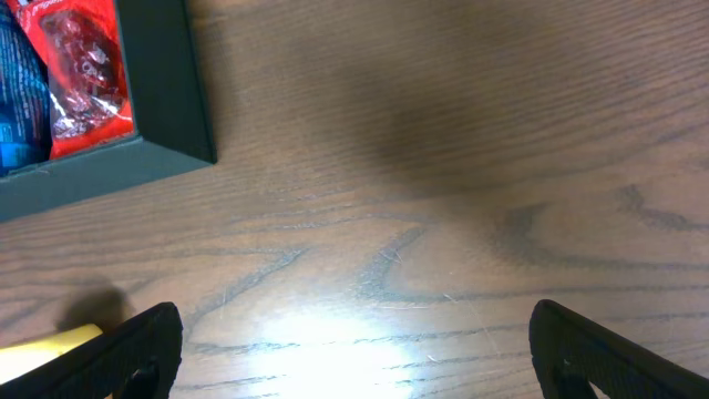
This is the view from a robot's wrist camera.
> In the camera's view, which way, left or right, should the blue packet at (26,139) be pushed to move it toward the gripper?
right
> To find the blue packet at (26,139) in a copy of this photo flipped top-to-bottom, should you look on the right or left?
left
